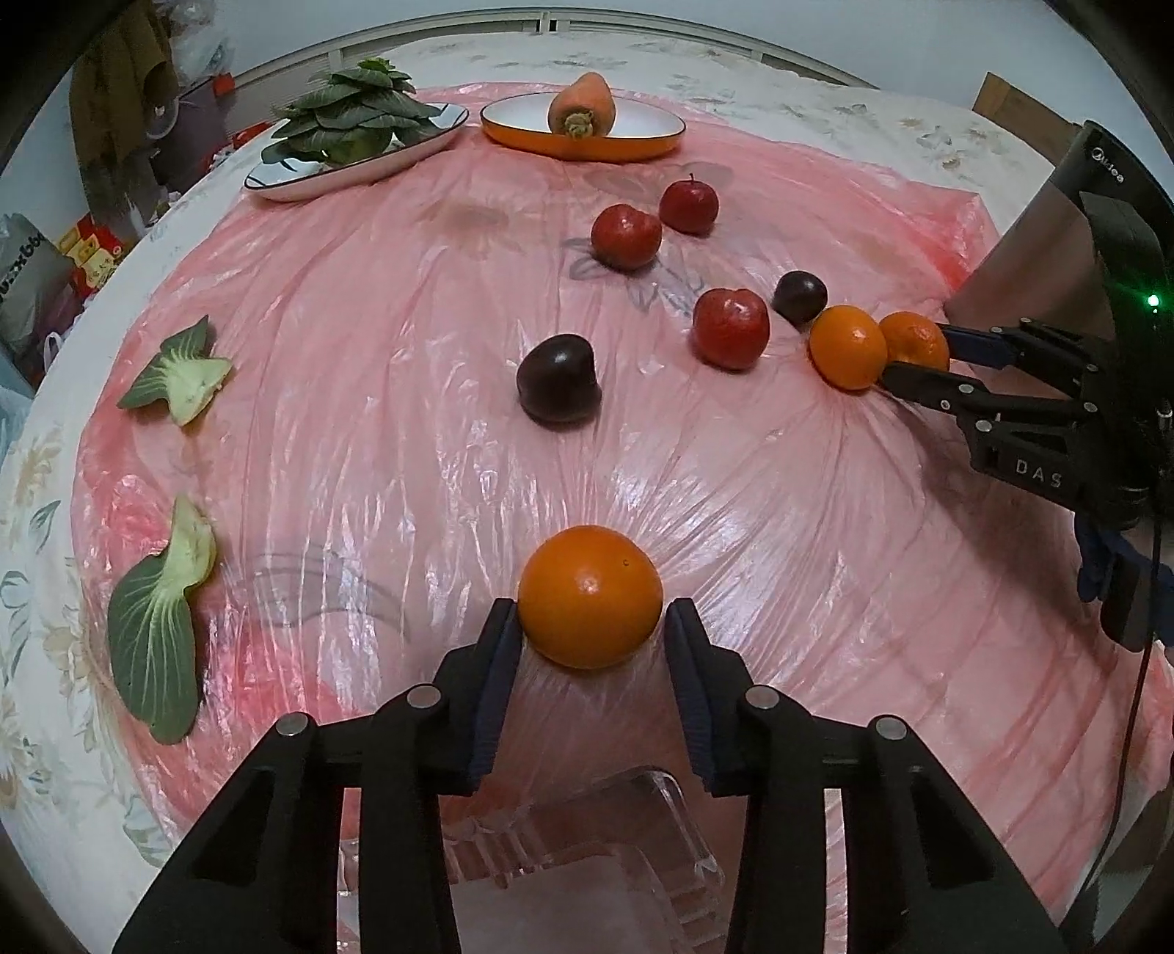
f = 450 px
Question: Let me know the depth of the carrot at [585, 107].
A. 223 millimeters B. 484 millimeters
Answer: A

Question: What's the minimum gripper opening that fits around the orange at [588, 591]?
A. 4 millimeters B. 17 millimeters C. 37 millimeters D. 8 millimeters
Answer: C

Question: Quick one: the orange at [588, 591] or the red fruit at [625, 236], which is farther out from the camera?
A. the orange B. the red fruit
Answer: B

